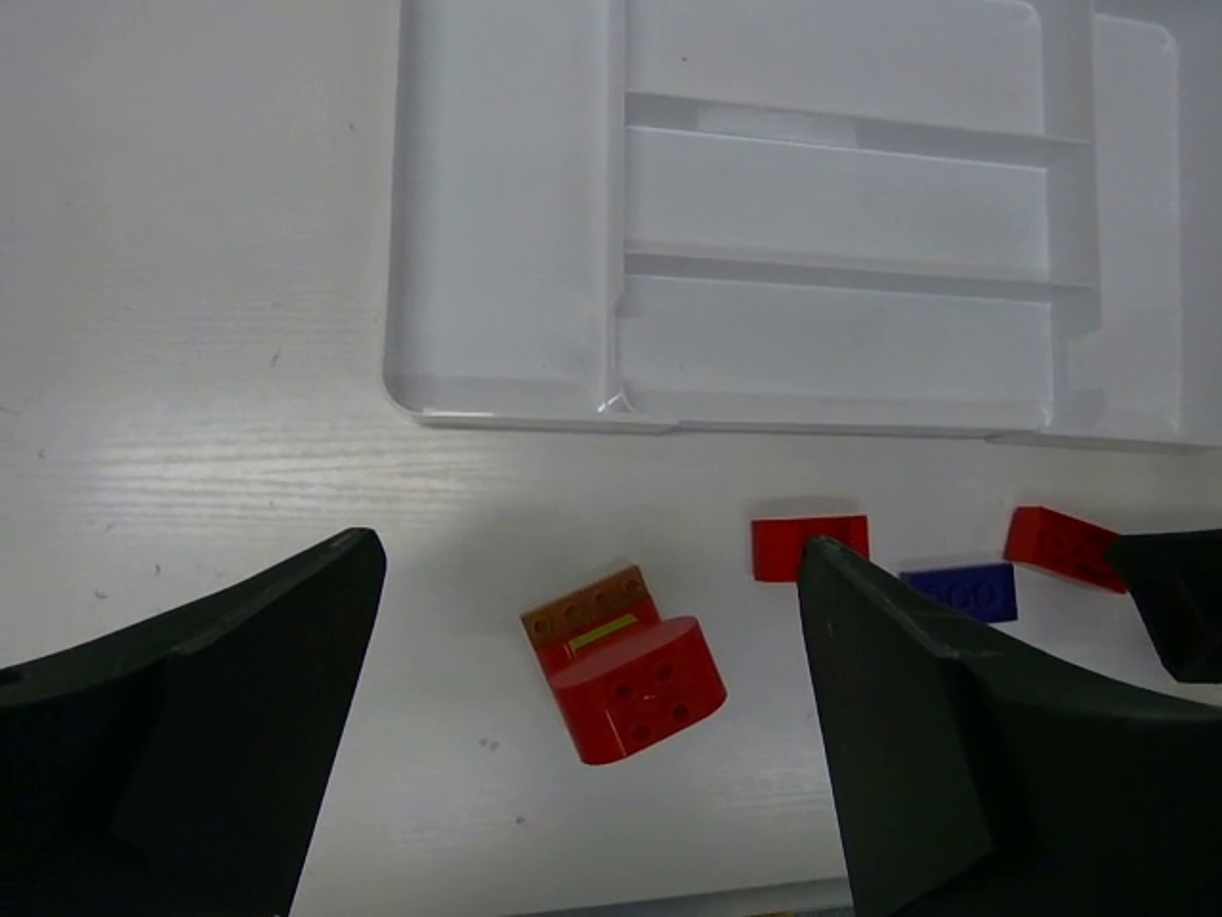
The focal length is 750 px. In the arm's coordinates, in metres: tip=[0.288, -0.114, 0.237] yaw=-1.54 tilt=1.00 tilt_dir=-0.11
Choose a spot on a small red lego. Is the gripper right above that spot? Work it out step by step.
Small red lego: at (631, 673)
Going straight down, the gripper lands at: (505, 542)
Gap right in the picture ≈ 0.039 m
Gap up in the picture ≈ -0.046 m
Picture right, in the arm's axes = (cos(yaw), sin(yaw)) = (cos(-1.54), sin(-1.54)) = (0.031, -1.000)
Picture up, in the arm's axes = (-sin(yaw), cos(yaw)) = (1.000, 0.031)
Move = gap right × picture right + gap up × picture up = 0.039 × (0.031, -1.000) + (-0.046) × (1.000, 0.031) = (-0.045, -0.040) m
Target = tip + move = (0.288, -0.114) + (-0.045, -0.040) = (0.243, -0.154) m
Distance to move = √((-0.045)² + (-0.040)²) = 0.060 m
Lined up (within 0.02 m)? 0.060 ≥ 0.02, so no
